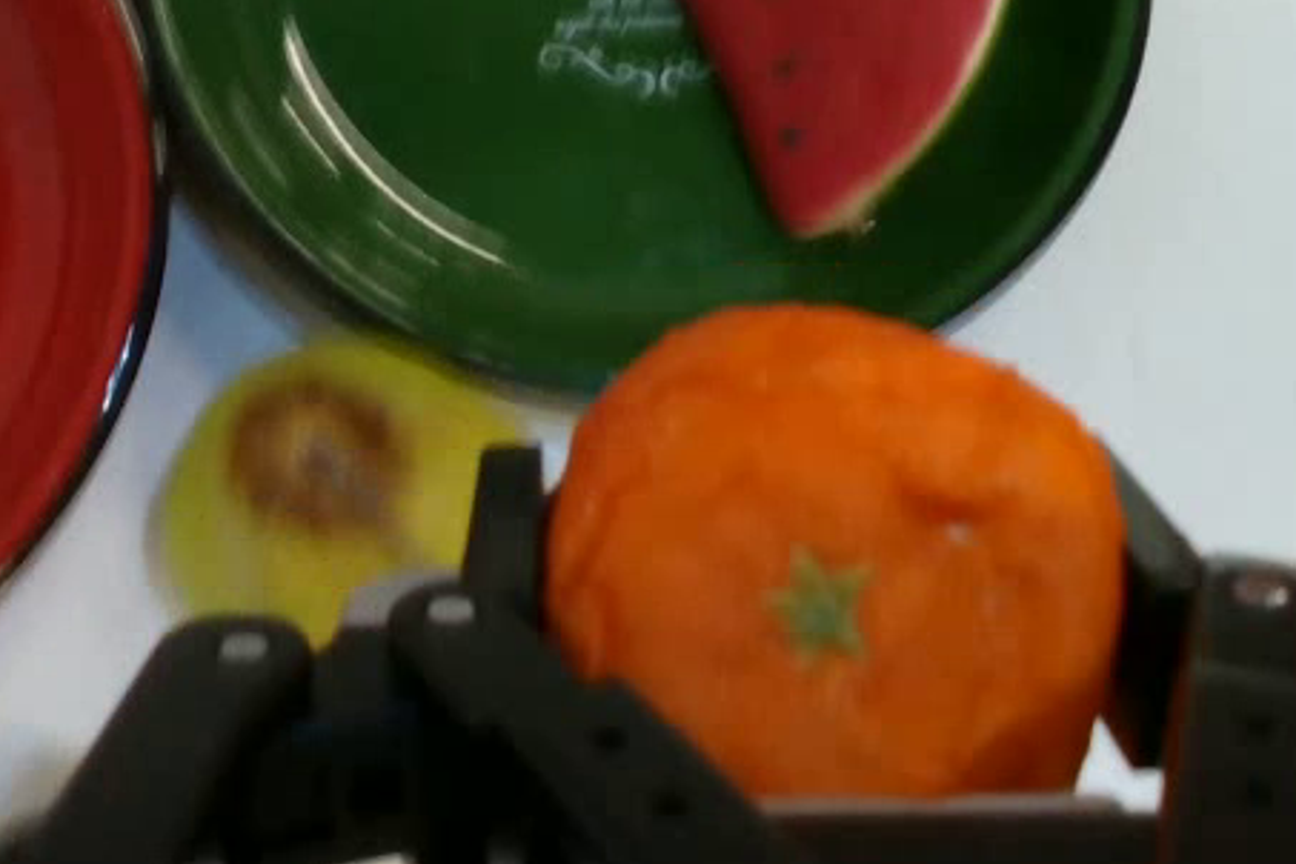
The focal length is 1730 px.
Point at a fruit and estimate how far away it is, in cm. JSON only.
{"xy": [833, 542], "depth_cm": 14.6}
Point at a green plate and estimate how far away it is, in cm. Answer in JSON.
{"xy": [433, 75], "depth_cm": 39.6}
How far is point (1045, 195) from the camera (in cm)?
36.9
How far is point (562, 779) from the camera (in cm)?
10.5
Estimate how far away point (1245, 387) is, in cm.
38.8
